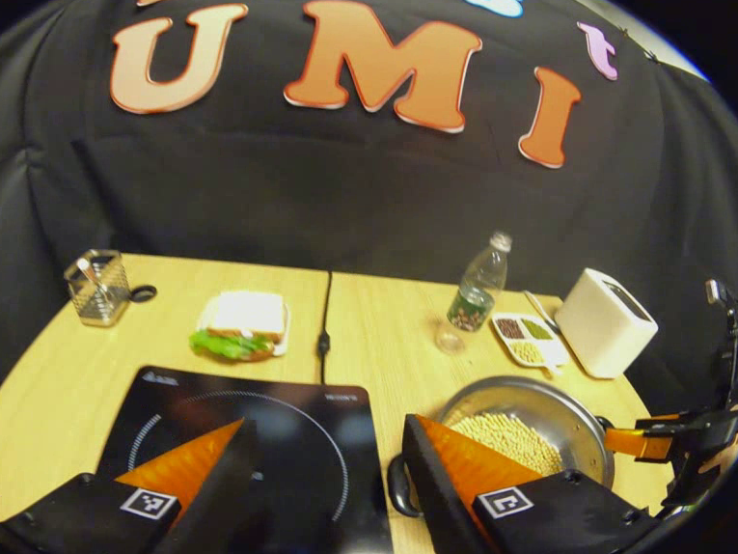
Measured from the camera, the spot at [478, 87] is 20 inches away.
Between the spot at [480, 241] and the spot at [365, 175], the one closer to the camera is the spot at [365, 175].
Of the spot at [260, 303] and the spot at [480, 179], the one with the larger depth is the spot at [480, 179].
